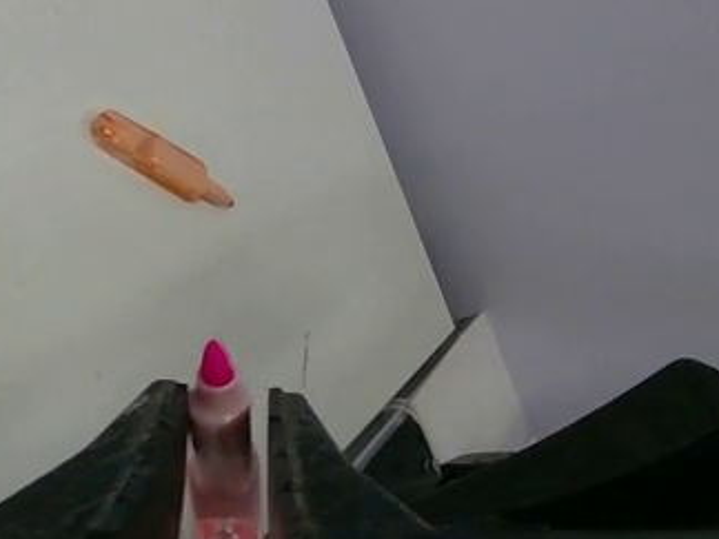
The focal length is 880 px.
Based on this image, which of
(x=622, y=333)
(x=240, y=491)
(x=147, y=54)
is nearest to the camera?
(x=240, y=491)

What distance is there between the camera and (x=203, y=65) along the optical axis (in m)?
0.57

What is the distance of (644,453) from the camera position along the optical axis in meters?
0.19

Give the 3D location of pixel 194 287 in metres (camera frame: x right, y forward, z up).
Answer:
(-0.099, 0.511, -0.011)

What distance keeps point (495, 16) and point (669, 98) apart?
151mm

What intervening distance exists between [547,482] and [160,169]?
0.35m

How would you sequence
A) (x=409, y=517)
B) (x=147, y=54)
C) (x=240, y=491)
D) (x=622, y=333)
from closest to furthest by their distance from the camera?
(x=409, y=517) < (x=240, y=491) < (x=147, y=54) < (x=622, y=333)

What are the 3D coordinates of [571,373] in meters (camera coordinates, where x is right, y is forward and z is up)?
(0.190, 0.816, -0.096)

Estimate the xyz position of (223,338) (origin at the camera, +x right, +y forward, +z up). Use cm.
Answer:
(-8.3, 52.2, -4.2)

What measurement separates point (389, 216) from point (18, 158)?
37.4 centimetres

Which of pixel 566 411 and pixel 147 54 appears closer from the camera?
pixel 147 54

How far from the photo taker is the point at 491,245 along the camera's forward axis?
806 mm

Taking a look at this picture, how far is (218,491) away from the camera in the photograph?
0.483ft

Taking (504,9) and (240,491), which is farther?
(504,9)

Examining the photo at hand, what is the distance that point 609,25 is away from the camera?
2.316 feet

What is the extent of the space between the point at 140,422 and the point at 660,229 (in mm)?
681

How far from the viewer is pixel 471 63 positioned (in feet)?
2.49

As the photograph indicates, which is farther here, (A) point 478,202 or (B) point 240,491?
(A) point 478,202

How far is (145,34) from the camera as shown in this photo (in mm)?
534

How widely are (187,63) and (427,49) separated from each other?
274mm

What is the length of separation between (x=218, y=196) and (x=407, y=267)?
0.25 metres

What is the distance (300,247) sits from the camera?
2.025 ft

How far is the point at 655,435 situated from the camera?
0.20 metres
